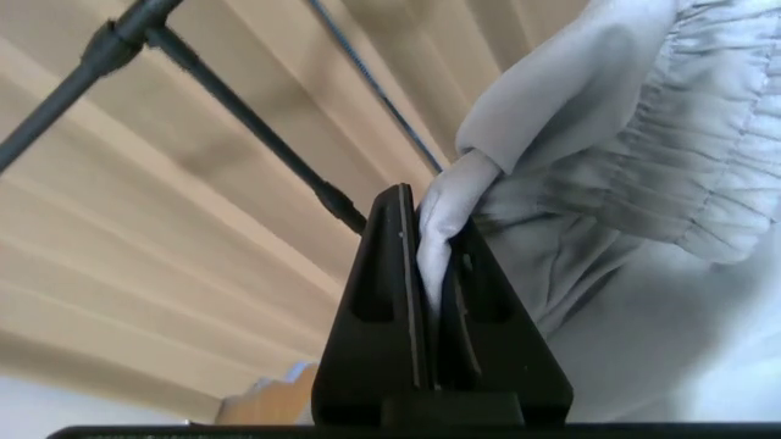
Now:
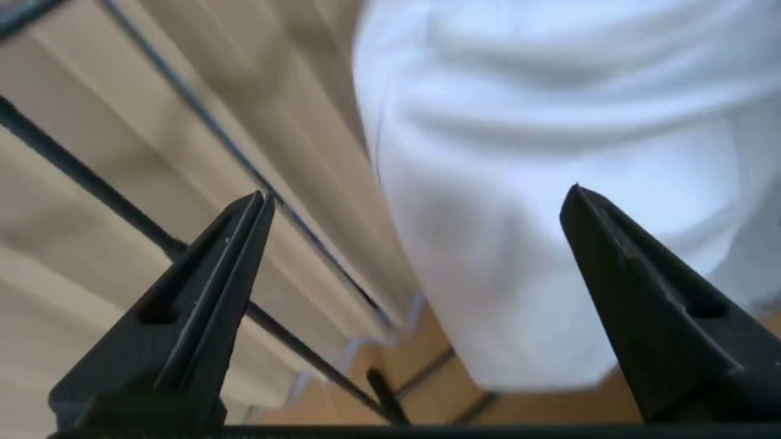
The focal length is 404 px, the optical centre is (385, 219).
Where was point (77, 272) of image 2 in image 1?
[238, 197]
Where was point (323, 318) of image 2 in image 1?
hidden
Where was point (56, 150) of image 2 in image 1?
[227, 97]
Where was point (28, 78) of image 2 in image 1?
[200, 20]
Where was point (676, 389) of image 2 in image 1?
on the gripper
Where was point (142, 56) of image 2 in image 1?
out of view
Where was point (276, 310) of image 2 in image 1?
hidden
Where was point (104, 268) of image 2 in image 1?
[258, 195]
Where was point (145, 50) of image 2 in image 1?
out of view
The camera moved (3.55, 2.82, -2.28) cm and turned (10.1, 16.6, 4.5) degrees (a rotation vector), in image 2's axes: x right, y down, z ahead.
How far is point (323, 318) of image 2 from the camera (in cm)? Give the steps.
Same point in image 1: hidden, so can't triangulate
Estimated depth ≈ 121.0 cm
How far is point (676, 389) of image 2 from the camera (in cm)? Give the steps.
Same point in image 1: it moves with the camera, so can't triangulate
Estimated depth ≈ 10.2 cm
